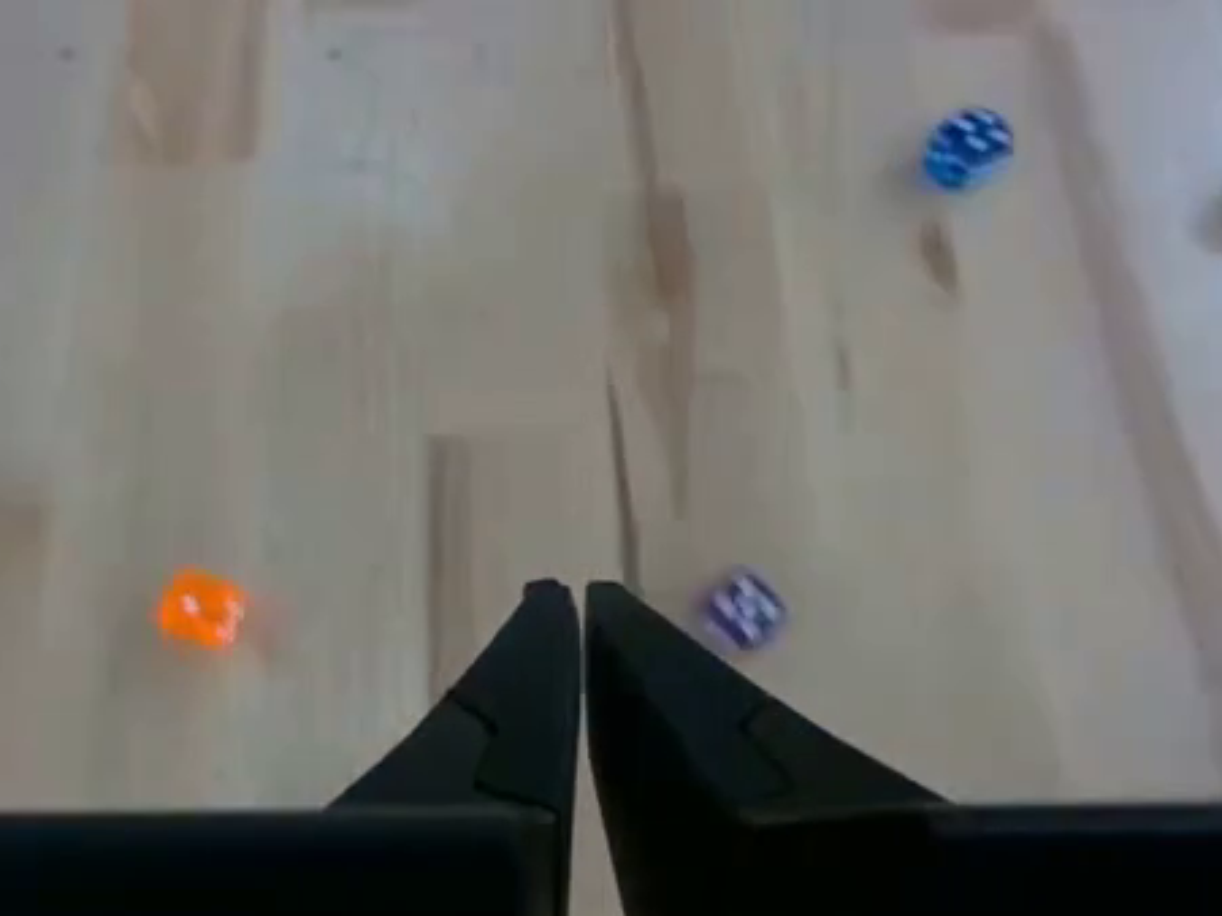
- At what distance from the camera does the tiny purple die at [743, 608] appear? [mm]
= 191
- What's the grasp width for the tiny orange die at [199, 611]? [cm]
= 1.8
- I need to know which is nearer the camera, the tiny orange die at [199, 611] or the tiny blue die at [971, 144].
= tiny orange die
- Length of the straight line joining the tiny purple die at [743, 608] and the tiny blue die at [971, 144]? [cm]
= 12.7
